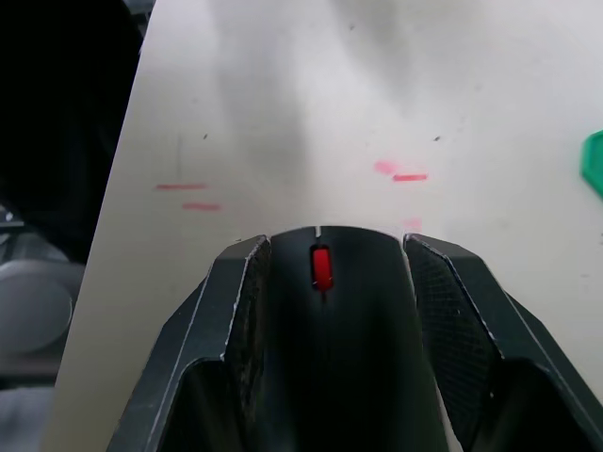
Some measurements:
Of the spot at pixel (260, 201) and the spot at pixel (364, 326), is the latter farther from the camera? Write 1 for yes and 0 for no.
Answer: 0
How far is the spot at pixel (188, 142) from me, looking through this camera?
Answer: 17.3cm
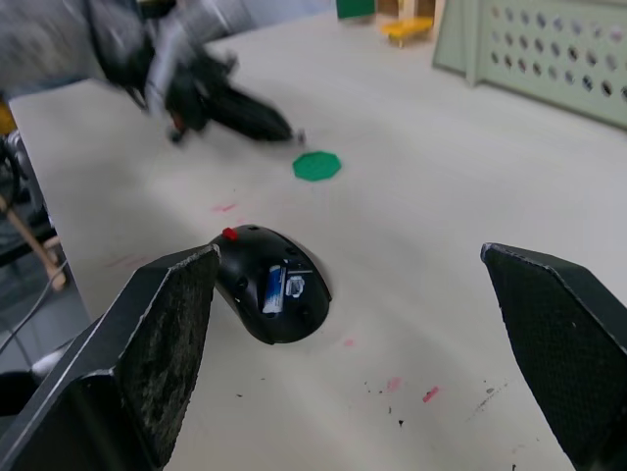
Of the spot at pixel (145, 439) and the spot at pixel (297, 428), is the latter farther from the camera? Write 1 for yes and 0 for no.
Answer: 1
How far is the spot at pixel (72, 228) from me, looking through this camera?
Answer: 35.0cm
